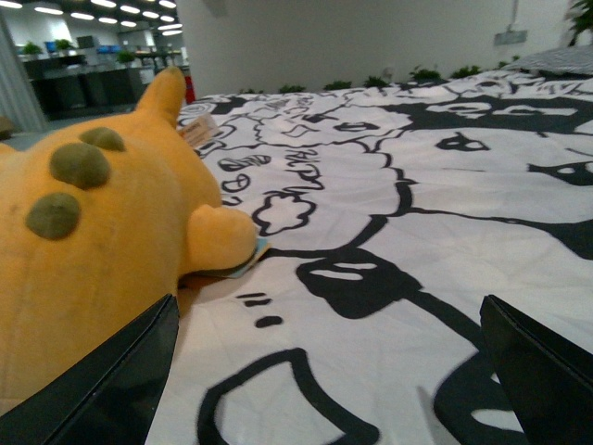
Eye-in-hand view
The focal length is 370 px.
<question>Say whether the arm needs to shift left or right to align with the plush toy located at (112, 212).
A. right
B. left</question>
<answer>B</answer>
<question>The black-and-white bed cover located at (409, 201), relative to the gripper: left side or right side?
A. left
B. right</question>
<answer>B</answer>
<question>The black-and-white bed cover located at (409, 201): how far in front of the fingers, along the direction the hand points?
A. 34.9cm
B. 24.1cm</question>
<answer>B</answer>
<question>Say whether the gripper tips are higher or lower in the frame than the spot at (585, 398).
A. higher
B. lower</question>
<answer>A</answer>
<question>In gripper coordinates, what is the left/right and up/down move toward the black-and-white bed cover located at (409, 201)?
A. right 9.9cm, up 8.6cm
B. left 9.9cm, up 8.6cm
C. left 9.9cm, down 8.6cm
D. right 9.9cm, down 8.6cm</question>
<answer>D</answer>
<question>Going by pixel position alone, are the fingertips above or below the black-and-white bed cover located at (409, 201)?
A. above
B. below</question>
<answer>B</answer>
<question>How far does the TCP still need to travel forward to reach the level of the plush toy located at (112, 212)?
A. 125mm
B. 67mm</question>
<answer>B</answer>
